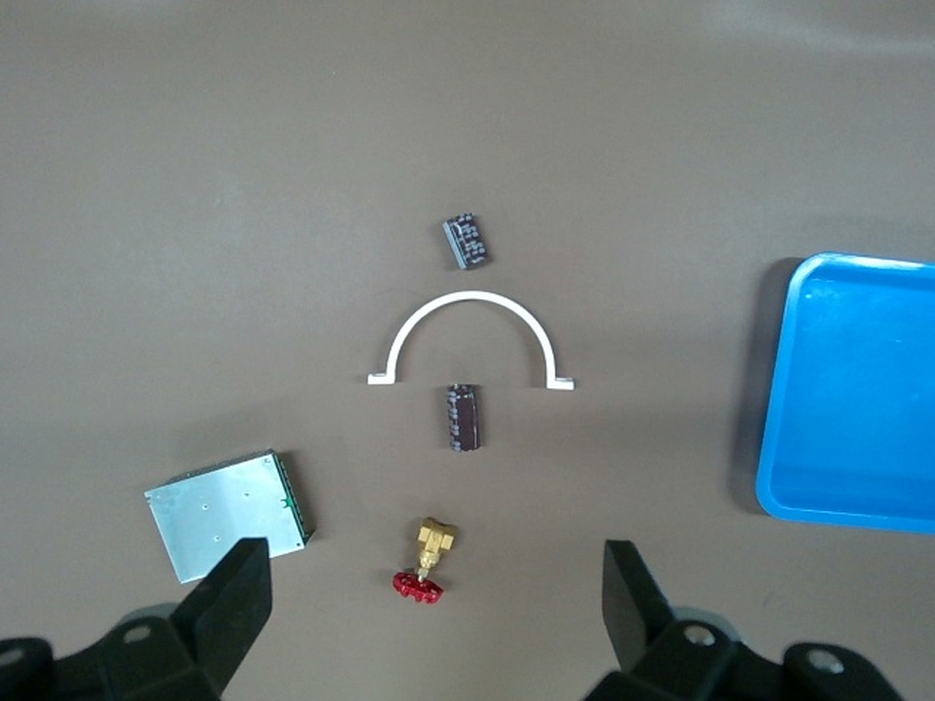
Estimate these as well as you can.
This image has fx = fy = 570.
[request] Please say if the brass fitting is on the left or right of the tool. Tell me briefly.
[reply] For the brass fitting, it's left.
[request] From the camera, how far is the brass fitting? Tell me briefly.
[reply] Estimated at 564 millimeters.
